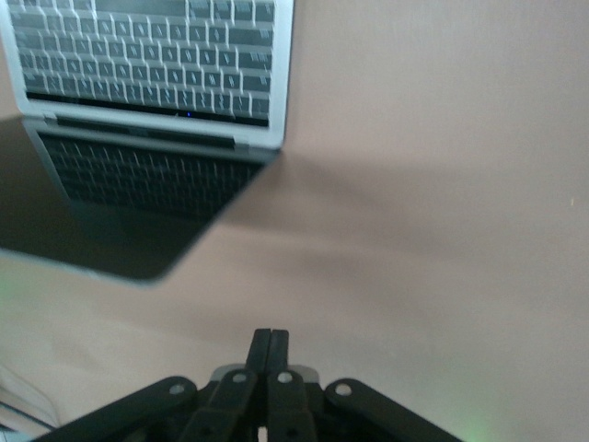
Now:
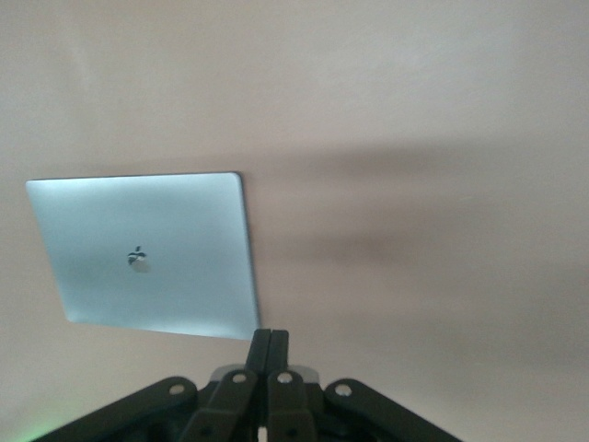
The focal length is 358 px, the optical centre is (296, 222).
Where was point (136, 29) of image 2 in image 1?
out of view
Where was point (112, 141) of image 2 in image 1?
out of view
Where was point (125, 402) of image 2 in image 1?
on the gripper
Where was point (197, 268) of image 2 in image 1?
[211, 29]
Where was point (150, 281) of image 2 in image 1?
[140, 50]
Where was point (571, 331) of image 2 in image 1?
out of view
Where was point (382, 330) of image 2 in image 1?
[451, 144]
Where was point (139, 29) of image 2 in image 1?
out of view
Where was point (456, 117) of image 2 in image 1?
out of view
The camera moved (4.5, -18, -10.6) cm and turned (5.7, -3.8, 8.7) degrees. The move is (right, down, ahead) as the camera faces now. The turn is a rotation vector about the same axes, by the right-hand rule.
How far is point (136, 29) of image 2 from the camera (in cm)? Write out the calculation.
Match in image 1: out of view, so can't triangulate
Estimated depth ≈ 36.7 cm
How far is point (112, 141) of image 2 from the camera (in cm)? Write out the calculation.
Match in image 1: out of view, so can't triangulate
Estimated depth ≈ 41.5 cm
